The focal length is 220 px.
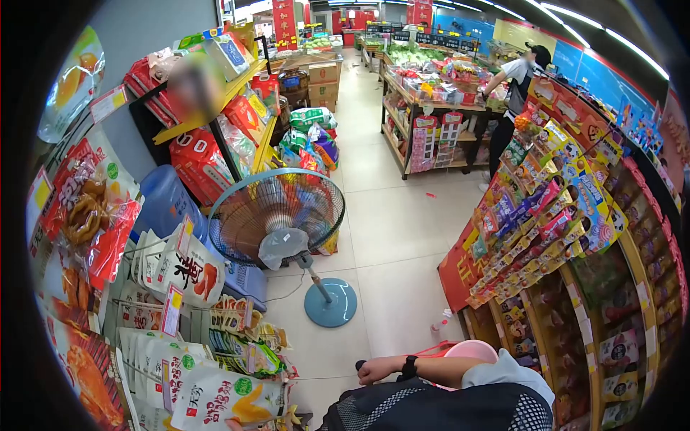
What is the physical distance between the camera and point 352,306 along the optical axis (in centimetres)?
148.7

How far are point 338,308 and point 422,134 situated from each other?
5.231ft

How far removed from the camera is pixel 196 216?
75.2cm

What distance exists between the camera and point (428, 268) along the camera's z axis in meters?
1.675

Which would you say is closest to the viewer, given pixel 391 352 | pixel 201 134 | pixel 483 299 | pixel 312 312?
pixel 201 134

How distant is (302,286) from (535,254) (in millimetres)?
1417

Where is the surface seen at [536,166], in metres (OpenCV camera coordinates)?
(0.597, -0.174, 0.572)

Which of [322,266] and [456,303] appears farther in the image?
[322,266]

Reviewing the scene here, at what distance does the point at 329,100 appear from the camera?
3150 mm

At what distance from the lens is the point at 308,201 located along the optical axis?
159.8cm

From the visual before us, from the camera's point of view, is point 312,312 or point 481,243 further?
point 312,312

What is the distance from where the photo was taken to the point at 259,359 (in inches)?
25.04

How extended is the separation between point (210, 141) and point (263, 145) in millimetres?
570

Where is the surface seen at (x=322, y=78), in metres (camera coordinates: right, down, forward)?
(-0.612, -2.111, 2.841)

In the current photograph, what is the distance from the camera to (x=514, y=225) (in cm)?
70.7

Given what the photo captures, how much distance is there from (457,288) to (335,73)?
3.105m

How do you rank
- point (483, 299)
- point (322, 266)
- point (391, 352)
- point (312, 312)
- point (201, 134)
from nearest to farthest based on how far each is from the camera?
point (201, 134) < point (483, 299) < point (391, 352) < point (312, 312) < point (322, 266)

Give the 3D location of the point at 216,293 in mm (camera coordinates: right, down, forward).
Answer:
(-437, 229, 527)

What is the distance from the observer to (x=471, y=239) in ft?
3.737

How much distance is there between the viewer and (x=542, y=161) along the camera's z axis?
0.494m

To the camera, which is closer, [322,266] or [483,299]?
[483,299]

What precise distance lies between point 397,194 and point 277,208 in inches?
67.51

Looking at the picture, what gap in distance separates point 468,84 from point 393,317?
217.0 centimetres
